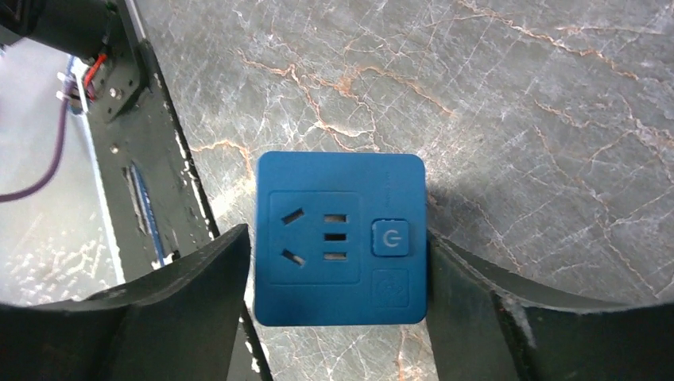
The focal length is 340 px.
Query: After the gripper moves 7.2 centimeters in its pointing direction, are the fingertips short of the point level with the black base rail at (160, 183)?
Result: yes
Query: The black base rail at (160, 183) is the target. Which way does the blue cube plug at (340, 238) have to move in the image to reach it, right or left?
Result: left
Query: Okay, so there's the black base rail at (160, 183). Is the blue cube plug at (340, 238) farther from the camera than that, or closer?
Result: closer
